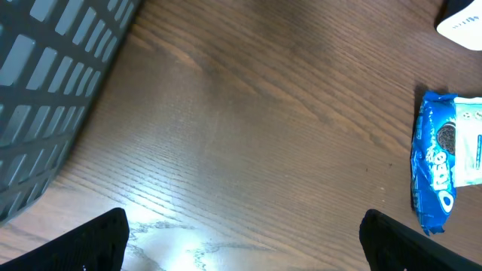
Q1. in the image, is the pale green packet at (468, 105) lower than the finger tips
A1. No.

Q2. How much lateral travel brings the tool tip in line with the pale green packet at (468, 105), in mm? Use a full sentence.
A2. To line the gripper up with the pale green packet at (468, 105), it needs to move 319 millimetres right.

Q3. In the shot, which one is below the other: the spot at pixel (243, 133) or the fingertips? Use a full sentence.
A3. The fingertips appear below the spot at pixel (243, 133) in the shot.

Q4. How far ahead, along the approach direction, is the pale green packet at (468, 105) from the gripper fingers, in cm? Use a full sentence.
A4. The fingertips would draw even with the pale green packet at (468, 105) after a forward move of 25.7 centimetres.

